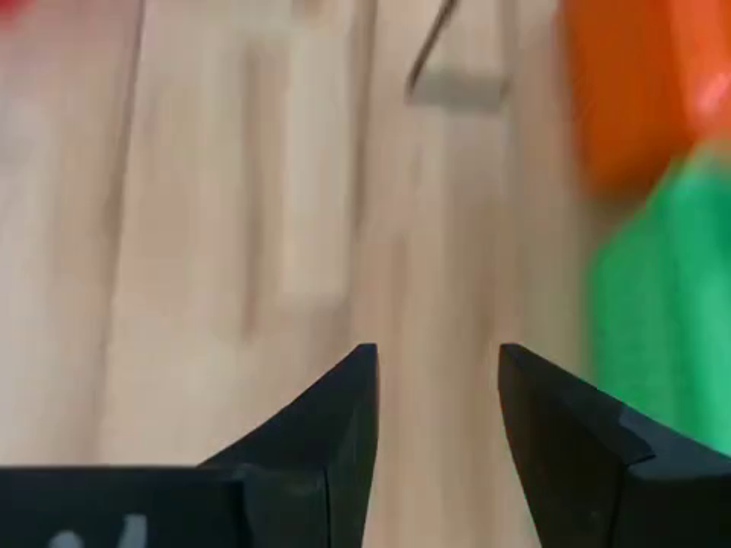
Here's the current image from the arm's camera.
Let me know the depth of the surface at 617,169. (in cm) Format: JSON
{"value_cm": 33.8}
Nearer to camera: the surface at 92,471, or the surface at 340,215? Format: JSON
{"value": "surface at 92,471"}
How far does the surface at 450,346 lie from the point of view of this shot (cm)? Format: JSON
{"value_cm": 32.4}
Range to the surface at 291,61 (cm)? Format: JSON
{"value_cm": 34.8}
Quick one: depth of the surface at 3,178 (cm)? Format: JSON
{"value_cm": 29.7}
